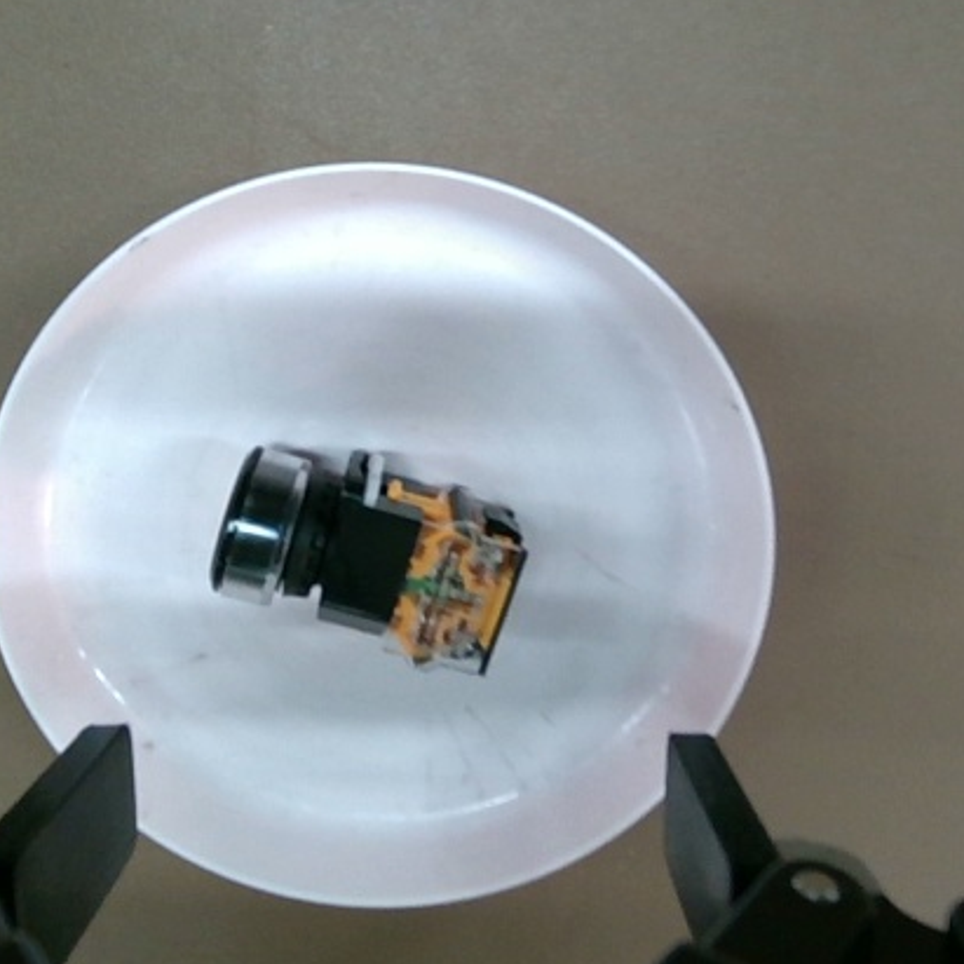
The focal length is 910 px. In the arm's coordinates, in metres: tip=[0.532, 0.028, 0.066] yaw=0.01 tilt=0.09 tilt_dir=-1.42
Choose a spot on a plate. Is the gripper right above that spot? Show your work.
Plate: pixel (64, 446)
Where the gripper would land: (415, 645)
Offset right in the image: about -0.084 m
Offset up in the image: about 0.044 m
Image right, in the arm's axes = (cos(yaw), sin(yaw)) = (cos(0.01), sin(0.01)) = (1.000, 0.010)
Image up, in the arm's axes = (-sin(yaw), cos(yaw)) = (-0.010, 1.000)
Move = offset right * image right + offset up * image up = -0.084 * (1.000, 0.010) + 0.044 * (-0.010, 1.000) = (-0.084, 0.043) m
Goal = tip + move = (0.532, 0.028) + (-0.084, 0.043) = (0.448, 0.071) m
Length of the move = sqrt((-0.084)^2 + 0.043^2) = 0.094 m
Lined up (within 0.02 m)? 0.094 >= 0.02, so no
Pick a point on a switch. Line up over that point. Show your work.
Switch: pixel (367, 559)
Where the gripper would land: (415, 645)
Offset right in the image: about -0.011 m
Offset up in the image: about 0.021 m
Image right, in the arm's axes = (cos(yaw), sin(yaw)) = (cos(0.01), sin(0.01)) = (1.000, 0.010)
Image up, in the arm's axes = (-sin(yaw), cos(yaw)) = (-0.010, 1.000)
Move = offset right * image right + offset up * image up = -0.011 * (1.000, 0.010) + 0.021 * (-0.010, 1.000) = (-0.011, 0.021) m
Goal = tip + move = (0.532, 0.028) + (-0.011, 0.021) = (0.521, 0.049) m
Length of the move = sqrt((-0.011)^2 + 0.021^2) = 0.024 m
Lined up before moving (within 0.02 m)? 0.024 >= 0.02, so no
